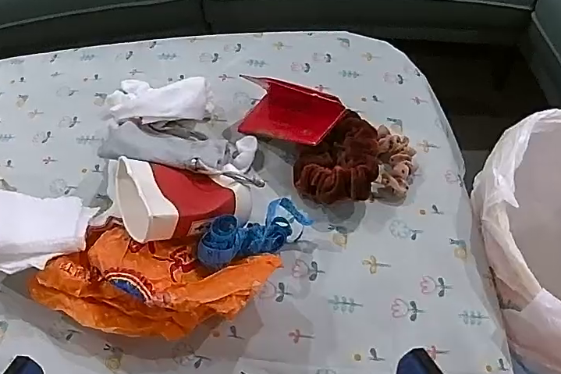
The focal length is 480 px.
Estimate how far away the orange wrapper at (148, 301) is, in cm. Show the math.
True span ~ 6.4 cm
Opposite edges: (142, 335), (161, 240)
Span in the image = sqrt((161 - 142)**2 + (335 - 240)**2) = 97 px
Depth = focal length * true span / span in the image = 480 * 6.4 / 97 = 31.7 cm
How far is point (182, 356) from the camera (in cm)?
32.0
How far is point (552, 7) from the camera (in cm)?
69.7
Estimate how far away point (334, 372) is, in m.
0.30
